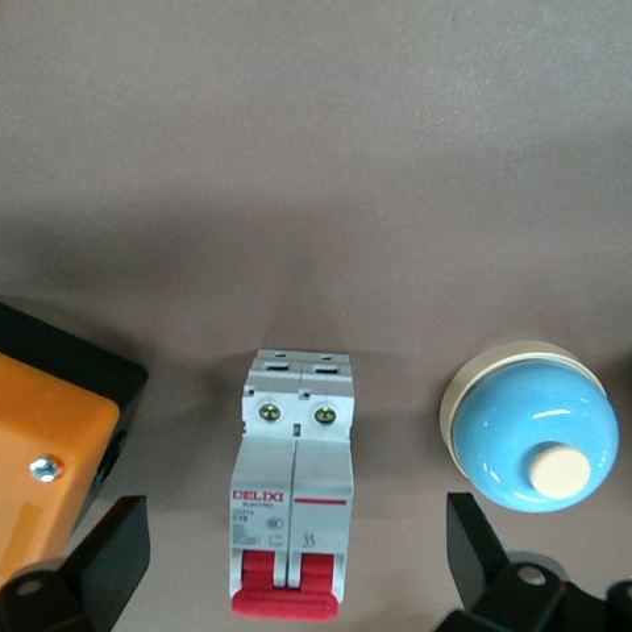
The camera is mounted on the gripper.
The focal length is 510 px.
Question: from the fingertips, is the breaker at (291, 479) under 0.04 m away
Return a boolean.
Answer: true

